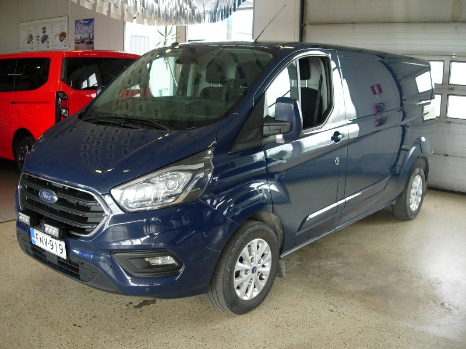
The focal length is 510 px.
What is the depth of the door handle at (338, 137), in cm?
441.1
